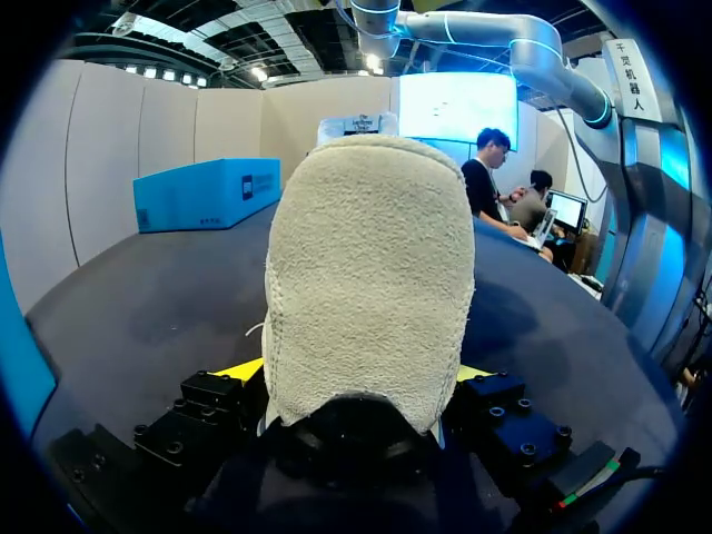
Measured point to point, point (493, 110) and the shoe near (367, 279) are 78.3 inches apart.
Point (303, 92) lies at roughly 78.3 inches from the camera.
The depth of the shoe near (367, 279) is 2.4 inches.
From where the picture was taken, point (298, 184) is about 2.4 inches away.
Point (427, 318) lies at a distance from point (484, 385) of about 1.5 inches.
